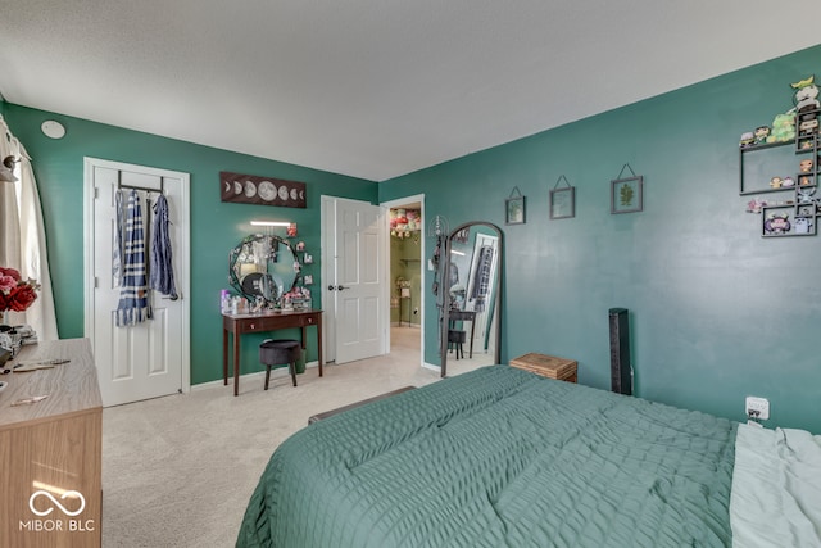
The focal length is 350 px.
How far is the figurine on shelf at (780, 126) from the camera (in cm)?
202.5
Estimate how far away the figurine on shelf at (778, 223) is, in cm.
206.1
